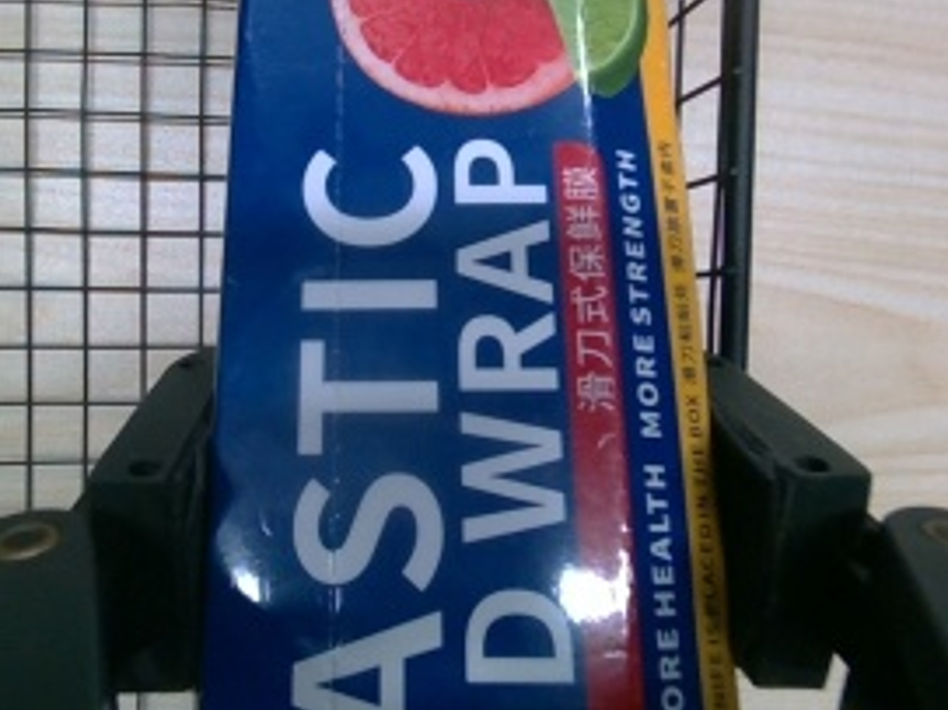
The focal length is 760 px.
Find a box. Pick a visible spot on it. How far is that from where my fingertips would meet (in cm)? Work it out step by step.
Where the fingertips would meet: at (435, 400), depth ≈ 11.4 cm
Box: at (467, 589), depth ≈ 7.3 cm
Forward = object depth - fingertip depth = 7.3 - 11.4 = -4.1 cm
Right of the fingertips ≈ 0.0 cm
Down from the fingertips ≈ 1.5 cm
Distance = sqrt(forward^2 + right^2 + down^2) = sqrt((-4.1)^2 + 0.0^2 + 1.5^2) = 4.4 cm
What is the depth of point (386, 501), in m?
0.075
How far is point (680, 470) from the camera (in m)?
0.076
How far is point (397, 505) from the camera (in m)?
0.075
